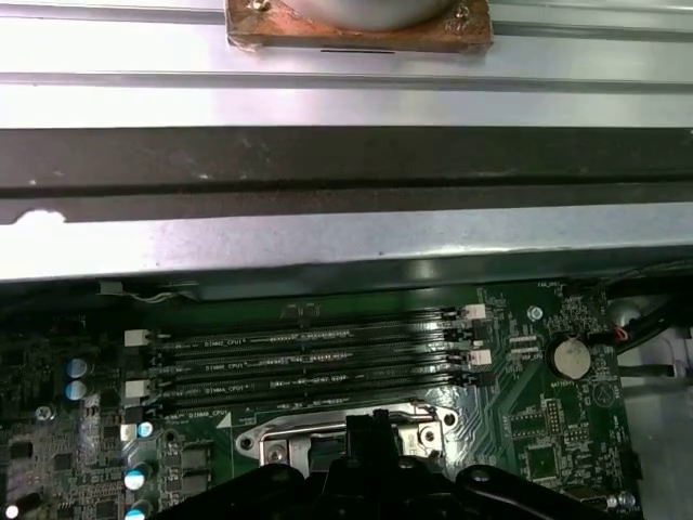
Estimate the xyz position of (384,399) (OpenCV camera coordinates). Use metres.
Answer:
(0.019, 0.062, 0.199)

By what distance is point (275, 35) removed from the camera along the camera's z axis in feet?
0.775

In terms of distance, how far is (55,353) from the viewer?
18.3 cm

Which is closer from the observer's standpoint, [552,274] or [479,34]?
[552,274]

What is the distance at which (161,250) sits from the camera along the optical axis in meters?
0.052

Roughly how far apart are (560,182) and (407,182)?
0.023 metres

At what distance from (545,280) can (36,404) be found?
0.785ft

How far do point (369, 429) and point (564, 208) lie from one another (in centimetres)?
9.6

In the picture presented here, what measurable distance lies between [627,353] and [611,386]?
34 mm

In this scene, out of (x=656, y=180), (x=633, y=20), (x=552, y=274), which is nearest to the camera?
(x=656, y=180)

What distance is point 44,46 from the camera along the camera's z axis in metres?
0.223

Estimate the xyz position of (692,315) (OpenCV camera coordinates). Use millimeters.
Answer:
(201, 30, 246)

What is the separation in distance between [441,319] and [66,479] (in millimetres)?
176

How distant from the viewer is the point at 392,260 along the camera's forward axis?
0.058m

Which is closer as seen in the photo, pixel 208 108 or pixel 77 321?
pixel 77 321

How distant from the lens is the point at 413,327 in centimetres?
20.6

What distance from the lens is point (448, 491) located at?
0.103 m

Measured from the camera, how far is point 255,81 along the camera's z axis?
23.9cm

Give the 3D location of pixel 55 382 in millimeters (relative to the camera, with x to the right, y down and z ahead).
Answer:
(-123, 50, 181)

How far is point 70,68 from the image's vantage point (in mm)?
224

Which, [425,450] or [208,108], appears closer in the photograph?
[425,450]

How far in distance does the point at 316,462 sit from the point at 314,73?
203 millimetres

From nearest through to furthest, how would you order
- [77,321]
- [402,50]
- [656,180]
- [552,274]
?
[656,180] → [77,321] → [552,274] → [402,50]
